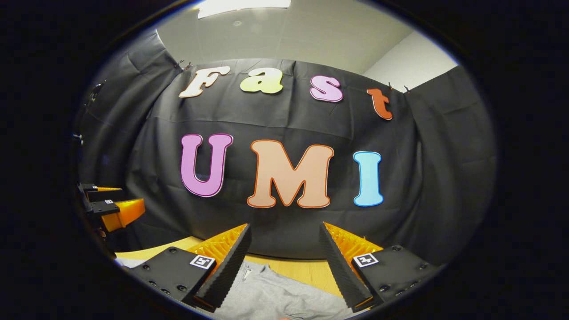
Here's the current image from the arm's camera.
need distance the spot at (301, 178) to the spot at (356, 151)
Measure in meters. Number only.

0.332

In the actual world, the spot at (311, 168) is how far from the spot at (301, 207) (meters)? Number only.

0.199

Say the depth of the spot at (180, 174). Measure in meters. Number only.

0.561

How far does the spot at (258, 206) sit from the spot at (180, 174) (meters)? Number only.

0.427

